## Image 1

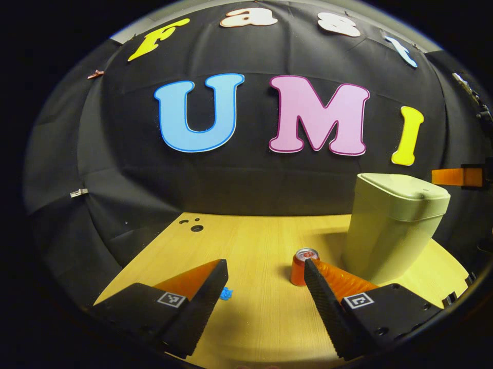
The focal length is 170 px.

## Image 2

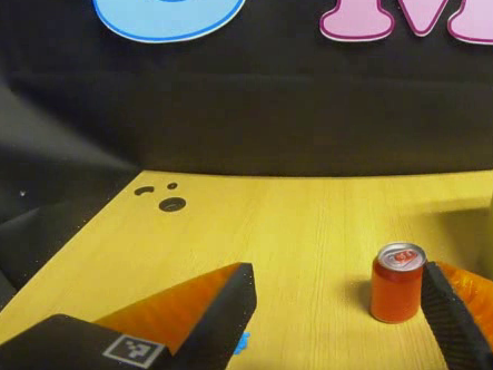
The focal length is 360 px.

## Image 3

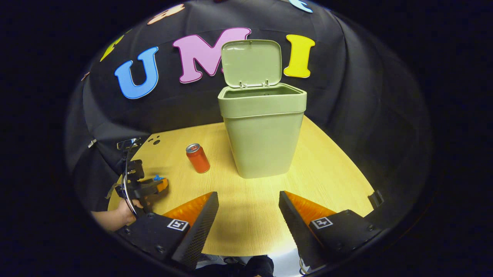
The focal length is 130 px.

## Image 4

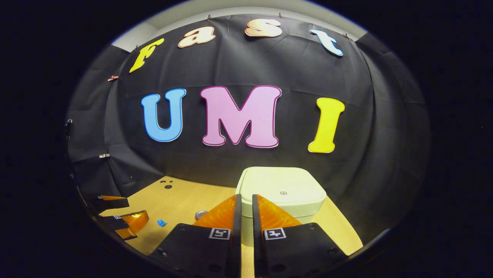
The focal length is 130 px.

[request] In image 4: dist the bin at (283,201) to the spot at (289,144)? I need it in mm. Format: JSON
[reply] {"value_mm": 382}
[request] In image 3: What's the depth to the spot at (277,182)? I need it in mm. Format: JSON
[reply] {"value_mm": 361}
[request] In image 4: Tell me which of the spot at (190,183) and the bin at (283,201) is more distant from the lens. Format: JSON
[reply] {"value": "spot at (190,183)"}
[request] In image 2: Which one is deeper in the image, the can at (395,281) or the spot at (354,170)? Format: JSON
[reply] {"value": "spot at (354,170)"}
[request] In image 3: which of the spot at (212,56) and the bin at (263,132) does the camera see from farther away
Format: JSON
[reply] {"value": "spot at (212,56)"}
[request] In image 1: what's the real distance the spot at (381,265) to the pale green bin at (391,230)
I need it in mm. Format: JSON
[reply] {"value_mm": 105}
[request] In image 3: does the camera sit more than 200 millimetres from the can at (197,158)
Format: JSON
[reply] {"value": true}
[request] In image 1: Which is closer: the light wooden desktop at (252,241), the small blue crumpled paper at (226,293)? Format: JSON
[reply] {"value": "small blue crumpled paper"}
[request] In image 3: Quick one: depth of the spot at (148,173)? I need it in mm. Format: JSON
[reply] {"value_mm": 424}
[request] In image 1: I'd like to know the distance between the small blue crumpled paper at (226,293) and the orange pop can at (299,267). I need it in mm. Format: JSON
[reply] {"value_mm": 188}
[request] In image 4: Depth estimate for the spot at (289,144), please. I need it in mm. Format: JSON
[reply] {"value_mm": 540}
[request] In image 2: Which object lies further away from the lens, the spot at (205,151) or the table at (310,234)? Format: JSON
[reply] {"value": "spot at (205,151)"}
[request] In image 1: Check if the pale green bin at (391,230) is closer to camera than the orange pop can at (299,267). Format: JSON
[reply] {"value": true}
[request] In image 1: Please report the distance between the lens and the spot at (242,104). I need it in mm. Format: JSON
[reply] {"value_mm": 478}
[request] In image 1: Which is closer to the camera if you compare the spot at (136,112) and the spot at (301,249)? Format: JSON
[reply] {"value": "spot at (301,249)"}
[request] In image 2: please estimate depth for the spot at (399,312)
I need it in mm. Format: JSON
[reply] {"value_mm": 356}
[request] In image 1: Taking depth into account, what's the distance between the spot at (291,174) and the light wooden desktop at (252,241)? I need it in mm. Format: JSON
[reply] {"value_mm": 297}
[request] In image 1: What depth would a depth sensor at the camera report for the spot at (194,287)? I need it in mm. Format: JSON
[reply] {"value_mm": 90}
